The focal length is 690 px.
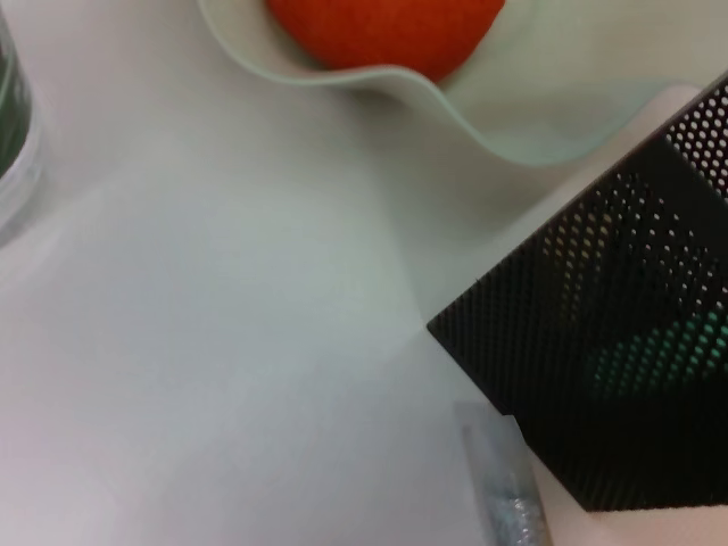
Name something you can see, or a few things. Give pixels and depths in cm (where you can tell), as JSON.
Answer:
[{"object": "black mesh pen holder", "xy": [614, 364]}, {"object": "pale green fruit plate", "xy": [455, 113], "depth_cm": 17.5}, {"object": "orange", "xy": [387, 24], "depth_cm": 18.8}]

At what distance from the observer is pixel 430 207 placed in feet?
0.71

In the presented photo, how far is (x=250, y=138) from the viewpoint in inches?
8.20

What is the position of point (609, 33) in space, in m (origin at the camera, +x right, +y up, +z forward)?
(0.084, 0.085, 0.246)

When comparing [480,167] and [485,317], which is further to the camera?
[480,167]

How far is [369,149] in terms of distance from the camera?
8.56 inches

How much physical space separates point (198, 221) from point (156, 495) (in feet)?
0.24

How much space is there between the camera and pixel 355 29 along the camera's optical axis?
0.618 ft

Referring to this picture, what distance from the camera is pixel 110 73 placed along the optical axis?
204 millimetres

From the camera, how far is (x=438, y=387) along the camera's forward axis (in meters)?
0.20

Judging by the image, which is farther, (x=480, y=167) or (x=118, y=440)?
(x=480, y=167)

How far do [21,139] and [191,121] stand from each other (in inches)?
2.17

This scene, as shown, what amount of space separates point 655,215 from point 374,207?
106 millimetres

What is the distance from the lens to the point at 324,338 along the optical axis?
0.633ft

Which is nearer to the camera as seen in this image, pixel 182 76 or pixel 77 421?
pixel 77 421

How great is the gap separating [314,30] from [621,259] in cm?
11.0

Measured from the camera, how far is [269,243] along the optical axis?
19.8 cm

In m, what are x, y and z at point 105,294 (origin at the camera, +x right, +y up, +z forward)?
(-0.070, -0.005, 0.182)
